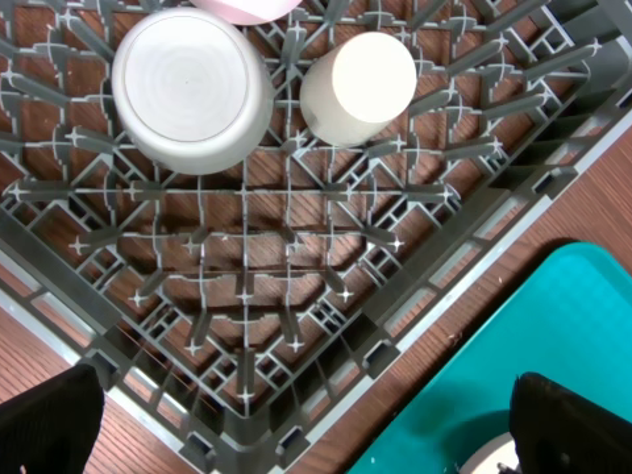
Question: Compute the up-down displacement of the cup near (191, 83) from the gripper's pointing axis in the end effector's frame. I need it in centimetres. Answer in JSON. Count up as positive.
Answer: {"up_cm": 4.0}

Question: What's the left-right separation from the fingertips to the cup near (191, 83), in centimetres? Answer in JSON. Positive means right.
Answer: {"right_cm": -7.6}

Question: How far does the hand have to reach forward to get level with the cup near (191, 83), in centimetres? Answer in JSON.
Answer: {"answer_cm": 22.6}

